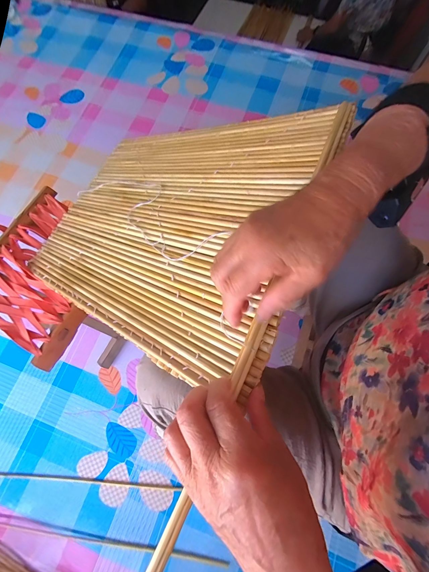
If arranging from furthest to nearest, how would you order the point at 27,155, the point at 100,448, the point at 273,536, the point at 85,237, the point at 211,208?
the point at 27,155, the point at 100,448, the point at 85,237, the point at 211,208, the point at 273,536

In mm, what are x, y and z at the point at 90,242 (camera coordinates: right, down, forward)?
(-206, -72, 419)

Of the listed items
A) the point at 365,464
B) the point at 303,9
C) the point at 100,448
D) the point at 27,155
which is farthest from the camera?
the point at 303,9

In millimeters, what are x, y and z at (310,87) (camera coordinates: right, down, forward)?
(326, -674, 857)

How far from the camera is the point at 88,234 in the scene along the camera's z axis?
0.431 m

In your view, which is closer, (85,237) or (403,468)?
(403,468)

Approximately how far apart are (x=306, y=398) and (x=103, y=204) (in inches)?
17.85

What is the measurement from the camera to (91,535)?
21.56 inches

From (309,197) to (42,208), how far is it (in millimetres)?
518

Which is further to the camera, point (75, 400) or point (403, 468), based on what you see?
point (75, 400)

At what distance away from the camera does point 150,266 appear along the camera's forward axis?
1.096ft

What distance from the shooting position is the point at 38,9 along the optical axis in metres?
0.957

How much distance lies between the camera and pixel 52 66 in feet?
2.957

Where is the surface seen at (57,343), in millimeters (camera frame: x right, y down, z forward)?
(-263, 96, 425)

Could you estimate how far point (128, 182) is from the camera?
453mm

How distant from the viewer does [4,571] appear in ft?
1.709

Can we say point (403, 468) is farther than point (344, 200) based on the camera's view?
Yes

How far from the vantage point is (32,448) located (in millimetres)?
594

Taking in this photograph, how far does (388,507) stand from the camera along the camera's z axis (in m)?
0.199

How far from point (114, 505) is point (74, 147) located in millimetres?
1003

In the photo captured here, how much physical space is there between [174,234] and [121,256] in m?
0.092

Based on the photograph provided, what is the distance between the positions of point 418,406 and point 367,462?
0.276 ft

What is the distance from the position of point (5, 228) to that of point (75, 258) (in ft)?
0.684
